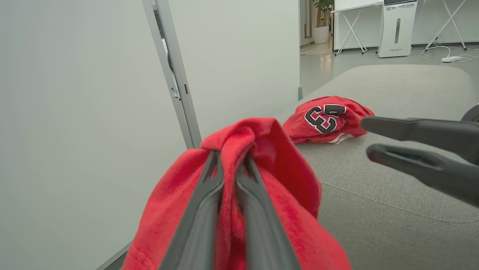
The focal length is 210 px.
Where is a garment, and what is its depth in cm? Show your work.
Pixel: (324, 120)
Endpoints: (328, 96), (328, 142)
Apparent size = 142 - 96 = 46 px
Real size ≈ 10.5 cm
Distance = focal length · real size / apparent size = 210 · 10.5 / 46 = 47.9 cm
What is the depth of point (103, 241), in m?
0.624
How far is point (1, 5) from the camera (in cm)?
37.9
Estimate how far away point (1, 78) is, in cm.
40.3
